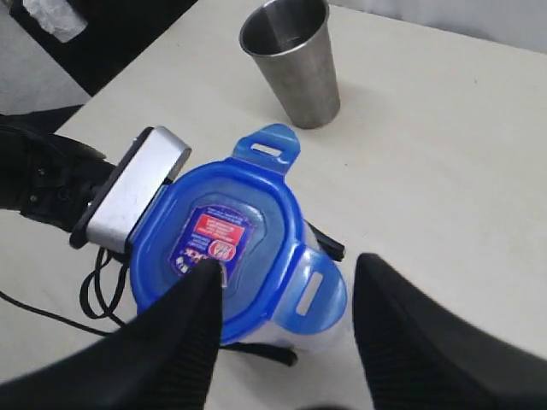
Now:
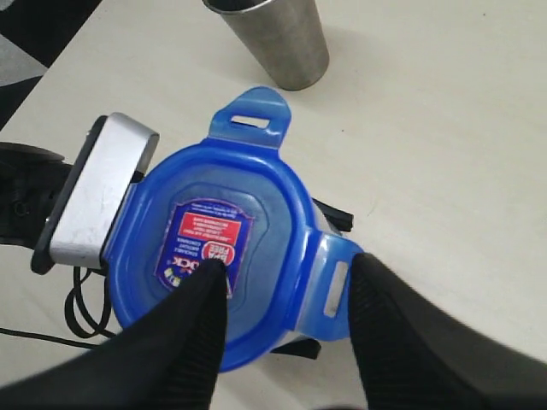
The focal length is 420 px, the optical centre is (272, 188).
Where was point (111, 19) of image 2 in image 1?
[157, 58]
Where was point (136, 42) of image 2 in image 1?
[176, 79]
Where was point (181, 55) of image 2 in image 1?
[214, 92]
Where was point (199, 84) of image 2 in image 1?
[226, 118]
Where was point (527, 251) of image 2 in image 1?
[494, 278]
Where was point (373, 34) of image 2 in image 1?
[379, 90]
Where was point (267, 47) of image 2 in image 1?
[289, 88]
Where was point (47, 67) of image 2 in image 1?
[94, 93]
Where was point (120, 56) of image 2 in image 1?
[160, 89]
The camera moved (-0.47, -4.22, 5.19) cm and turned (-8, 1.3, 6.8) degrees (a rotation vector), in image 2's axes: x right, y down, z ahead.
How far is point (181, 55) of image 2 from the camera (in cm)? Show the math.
Match in image 1: (214, 92)
Lens distortion: small
Without the rotation = (214, 92) rotated by (8, -1.3, -6.8) degrees = (187, 36)
Disparity in y = 36 − 55 = -19 px
Pixels from centre = 36 − 188 = -152 px
Depth = (focal length × move down − pixels from centre × move ahead) ÷ disparity = (420 × (-4.22) − (-152) × 5.19) ÷ (-19) = (-1772.4 − (-788.88)) ÷ (-19) = -983.52 ÷ (-19) = 51.8 cm
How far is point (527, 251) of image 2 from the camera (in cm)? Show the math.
Match in image 1: (494, 278)
Lens distortion: small
Without the rotation = (494, 278) rotated by (8, -1.3, -6.8) degrees = (484, 192)
Disparity in y = 192 − 251 = -59 px
Pixels from centre = 192 − 188 = 4 px
Depth = (focal length × move down − pixels from centre × move ahead) ÷ disparity = (420 × (-4.22) − 4 × 5.19) ÷ (-59) = (-1772.4 − 20.76) ÷ (-59) = -1793.16 ÷ (-59) = 30.4 cm
